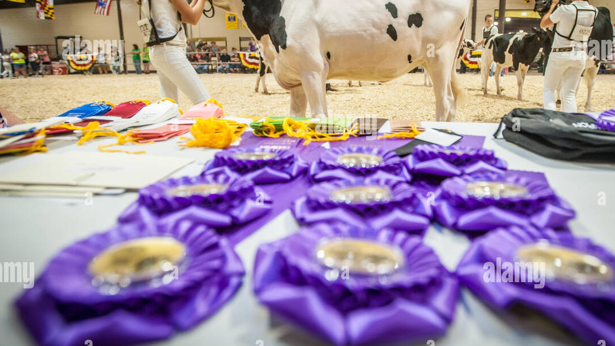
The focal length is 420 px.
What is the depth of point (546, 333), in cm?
110.9
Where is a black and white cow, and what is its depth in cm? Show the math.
Position in the image: (346, 28)
Opposite edges: (211, 0), (457, 51)
Apparent size = sqrt((457 - 211)^2 + (51 - 0)^2) = 251 px
Actual size ≈ 216.6 cm
Depth = focal length * actual size / apparent size = 420 * 216.6 / 251 = 362.4 cm
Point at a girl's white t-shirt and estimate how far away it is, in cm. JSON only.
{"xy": [163, 9], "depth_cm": 359.0}
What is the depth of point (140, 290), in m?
1.089
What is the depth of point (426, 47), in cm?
385.4
